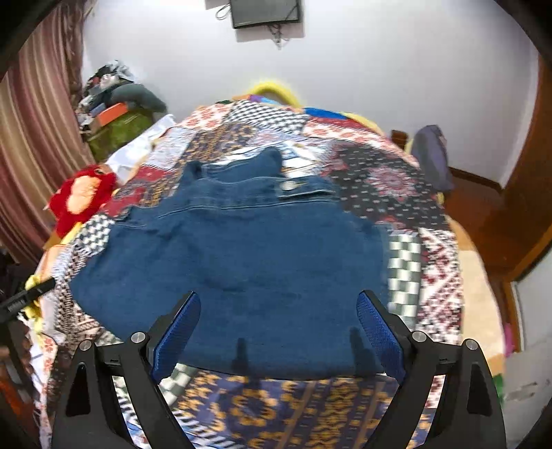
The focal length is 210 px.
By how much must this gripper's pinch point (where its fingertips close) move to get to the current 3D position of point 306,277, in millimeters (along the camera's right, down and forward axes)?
(29, 11, 95)

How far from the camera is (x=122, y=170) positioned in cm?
60.5

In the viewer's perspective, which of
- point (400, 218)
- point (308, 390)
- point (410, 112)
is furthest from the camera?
point (410, 112)

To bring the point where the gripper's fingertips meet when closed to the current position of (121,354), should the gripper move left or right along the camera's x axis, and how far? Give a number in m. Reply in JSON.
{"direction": "left", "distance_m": 0.059}

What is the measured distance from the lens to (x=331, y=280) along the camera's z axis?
0.717ft

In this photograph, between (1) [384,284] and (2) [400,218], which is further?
(2) [400,218]

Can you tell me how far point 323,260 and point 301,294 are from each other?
45mm

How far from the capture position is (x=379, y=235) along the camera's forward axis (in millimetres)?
242

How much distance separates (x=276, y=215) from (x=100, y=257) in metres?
0.337

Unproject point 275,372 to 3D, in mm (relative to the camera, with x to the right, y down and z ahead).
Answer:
(-3, 135, 174)

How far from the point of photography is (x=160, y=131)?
0.789m

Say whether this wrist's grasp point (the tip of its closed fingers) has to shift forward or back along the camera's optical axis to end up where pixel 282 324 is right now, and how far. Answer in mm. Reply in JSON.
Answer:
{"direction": "forward", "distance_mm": 73}

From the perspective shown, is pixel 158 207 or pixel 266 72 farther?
pixel 266 72

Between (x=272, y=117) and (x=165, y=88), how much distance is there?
1348mm

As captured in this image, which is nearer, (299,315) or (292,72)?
(299,315)

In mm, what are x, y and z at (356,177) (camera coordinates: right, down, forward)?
(142, -102, 361)

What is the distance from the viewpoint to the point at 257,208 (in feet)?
0.882

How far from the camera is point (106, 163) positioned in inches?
23.50

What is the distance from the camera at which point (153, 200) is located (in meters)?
0.387

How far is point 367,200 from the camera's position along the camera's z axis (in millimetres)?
328

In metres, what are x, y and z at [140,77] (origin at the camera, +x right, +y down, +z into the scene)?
(-1.117, -1.258, 1.097)

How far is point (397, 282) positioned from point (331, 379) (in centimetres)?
13.9

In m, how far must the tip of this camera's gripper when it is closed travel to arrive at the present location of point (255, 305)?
0.097

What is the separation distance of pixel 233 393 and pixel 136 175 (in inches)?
22.98

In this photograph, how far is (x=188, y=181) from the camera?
1.038ft

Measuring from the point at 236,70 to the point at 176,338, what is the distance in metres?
1.521

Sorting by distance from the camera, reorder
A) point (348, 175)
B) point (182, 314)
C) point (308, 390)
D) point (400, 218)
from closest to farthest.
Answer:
1. point (182, 314)
2. point (308, 390)
3. point (400, 218)
4. point (348, 175)
